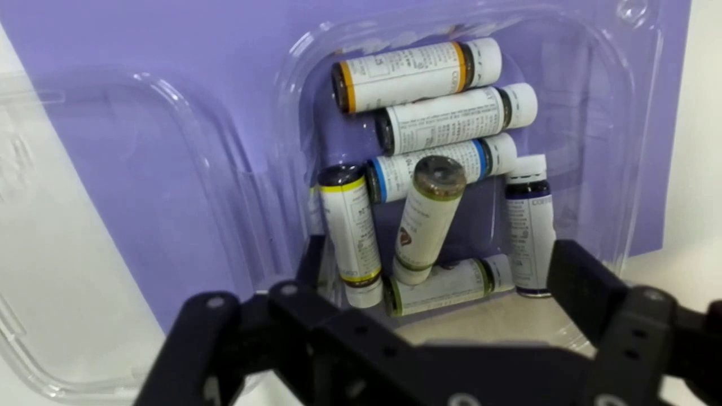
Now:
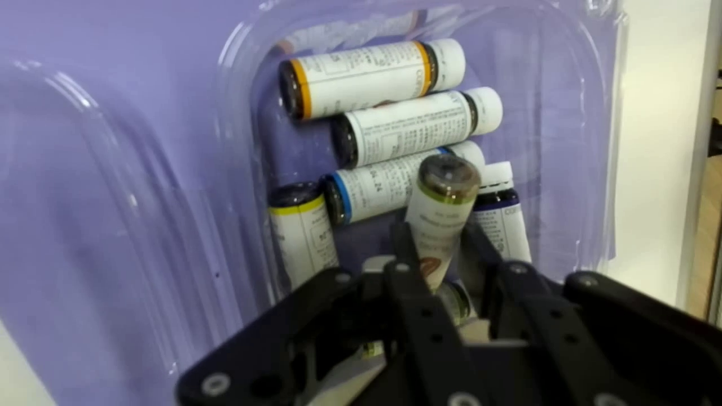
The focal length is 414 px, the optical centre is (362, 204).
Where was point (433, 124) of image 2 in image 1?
[466, 120]
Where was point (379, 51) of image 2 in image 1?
[419, 53]
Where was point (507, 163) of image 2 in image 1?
[542, 156]
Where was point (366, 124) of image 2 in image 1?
[403, 119]
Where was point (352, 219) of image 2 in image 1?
[387, 199]
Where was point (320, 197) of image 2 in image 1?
[361, 179]
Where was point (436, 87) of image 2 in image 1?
[473, 84]
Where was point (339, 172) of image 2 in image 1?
[379, 159]
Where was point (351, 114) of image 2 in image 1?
[391, 108]
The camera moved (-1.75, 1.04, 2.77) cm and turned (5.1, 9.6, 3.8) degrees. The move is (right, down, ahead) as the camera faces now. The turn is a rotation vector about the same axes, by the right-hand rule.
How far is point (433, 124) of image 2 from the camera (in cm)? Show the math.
Match in image 1: (466, 120)
Lens distortion: small
With the camera's turn undone = (466, 120) rotated by (-5.1, -9.6, -3.8) degrees = (389, 155)
Parallax in x = 389 - 433 = -44 px
Pixels from centre = 389 - 362 = 27 px
Depth = (focal length * move right - pixels from centre * move ahead) / parallax = (414 * (-1.75) - 27 * 2.77) / (-44) = (-724.5 - 74.79) / (-44) = -799.29 / (-44) = 18.2 cm
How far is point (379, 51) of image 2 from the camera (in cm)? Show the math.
Match in image 1: (419, 53)
Lens distortion: small
With the camera's turn undone = (419, 53) rotated by (-5.1, -9.6, -3.8) degrees = (340, 93)
Parallax in y = 93 - 51 = 42 px
Pixels from centre = 93 - 204 = -111 px
Depth = (focal length * move down - pixels from centre * move ahead) / parallax = (414 * 1.04 - (-111) * 2.77) / 42 = (430.56 - (-307.47)) / 42 = 738.03 / 42 = 17.6 cm
